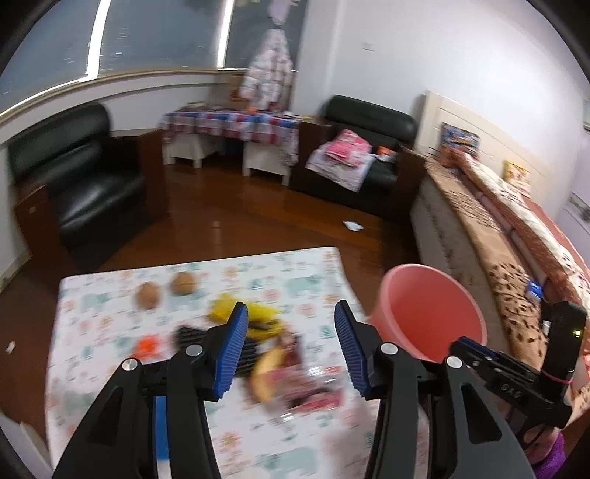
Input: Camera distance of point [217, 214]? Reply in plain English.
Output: 1375 mm or so.
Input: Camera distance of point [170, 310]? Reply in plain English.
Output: 287 mm or so.
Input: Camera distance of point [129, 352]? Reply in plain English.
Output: 221 mm or so.
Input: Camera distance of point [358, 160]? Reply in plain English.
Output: 1381 mm or so.
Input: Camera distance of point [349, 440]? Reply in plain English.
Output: 186 mm or so.
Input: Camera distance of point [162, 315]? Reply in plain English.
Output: 276 mm or so.
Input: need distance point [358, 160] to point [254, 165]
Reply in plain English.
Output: The distance is about 849 mm.
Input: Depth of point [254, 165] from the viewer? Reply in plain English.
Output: 1765 mm from the camera.
